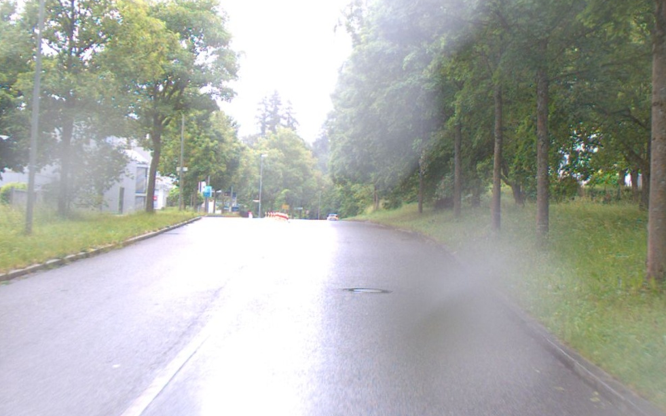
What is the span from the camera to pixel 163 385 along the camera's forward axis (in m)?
8.17

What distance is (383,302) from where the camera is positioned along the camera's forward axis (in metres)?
14.8

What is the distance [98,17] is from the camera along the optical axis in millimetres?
40104

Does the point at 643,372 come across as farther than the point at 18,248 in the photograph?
No

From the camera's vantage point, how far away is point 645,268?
14.6m

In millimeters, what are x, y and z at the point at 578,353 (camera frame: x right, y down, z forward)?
(2225, 1250, 9897)

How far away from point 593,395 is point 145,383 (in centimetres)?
333

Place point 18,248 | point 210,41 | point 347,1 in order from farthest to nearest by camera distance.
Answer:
point 347,1
point 210,41
point 18,248

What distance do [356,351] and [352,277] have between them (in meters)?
7.59

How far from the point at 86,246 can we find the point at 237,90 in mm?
27278

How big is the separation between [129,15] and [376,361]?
33715 mm

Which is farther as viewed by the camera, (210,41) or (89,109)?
(210,41)

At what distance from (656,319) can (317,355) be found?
394cm

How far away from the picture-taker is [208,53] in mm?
51758

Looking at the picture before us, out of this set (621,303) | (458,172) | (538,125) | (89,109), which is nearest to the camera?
(621,303)

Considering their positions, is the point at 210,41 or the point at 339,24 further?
the point at 339,24

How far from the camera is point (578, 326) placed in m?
10.8

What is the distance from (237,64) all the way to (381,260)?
30.1 m

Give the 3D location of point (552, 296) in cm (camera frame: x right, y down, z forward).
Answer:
(273, 106, 1361)

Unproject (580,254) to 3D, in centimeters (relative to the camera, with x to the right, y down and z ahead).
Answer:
(478, 85, 2107)

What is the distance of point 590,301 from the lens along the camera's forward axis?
42.5ft

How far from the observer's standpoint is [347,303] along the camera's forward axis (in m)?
14.3

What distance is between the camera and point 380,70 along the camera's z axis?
143ft
